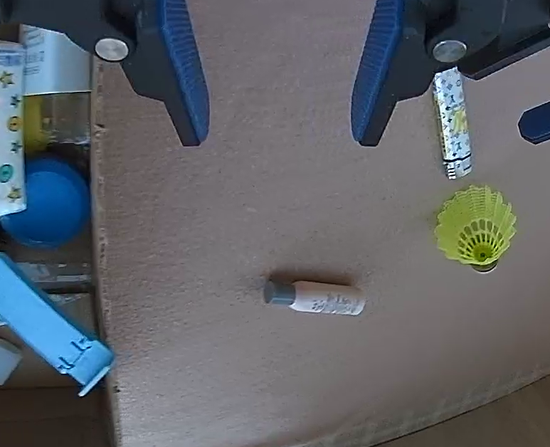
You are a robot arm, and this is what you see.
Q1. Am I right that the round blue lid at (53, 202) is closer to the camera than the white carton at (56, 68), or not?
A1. No

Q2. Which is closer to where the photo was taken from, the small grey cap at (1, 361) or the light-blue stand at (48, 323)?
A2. The light-blue stand, I think.

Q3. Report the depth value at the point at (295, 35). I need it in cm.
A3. That's 22.3cm.

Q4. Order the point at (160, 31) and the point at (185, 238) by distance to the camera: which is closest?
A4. It looks like the point at (160, 31) is nearer.

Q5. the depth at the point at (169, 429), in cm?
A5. The depth is 31.5cm.

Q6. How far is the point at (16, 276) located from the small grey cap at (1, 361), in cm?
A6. About 8.8cm apart.

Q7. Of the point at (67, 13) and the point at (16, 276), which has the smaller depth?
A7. The point at (67, 13), it seems.

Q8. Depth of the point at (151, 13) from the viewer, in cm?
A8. It's 7.1cm away.

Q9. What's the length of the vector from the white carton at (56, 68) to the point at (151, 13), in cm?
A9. My estimate is 10.4cm.

